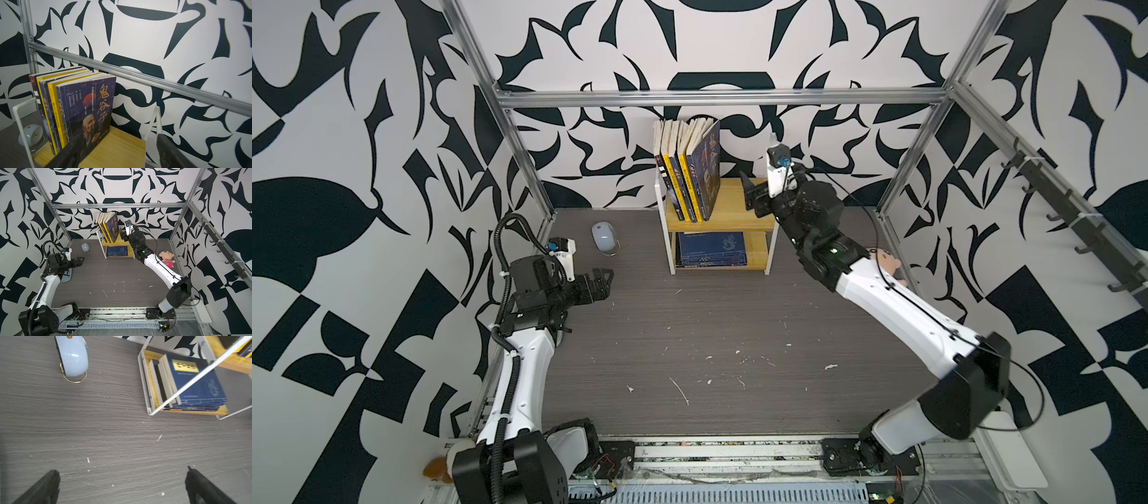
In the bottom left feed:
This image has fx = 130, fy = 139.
Seen from the wrist camera, the pale blue clock at x=72, y=354 is offset from the fingertips by 92 mm to the left.
Depth-wise, along the approach, the pale blue clock at x=72, y=354 lies in front of the fingers by 209 mm.
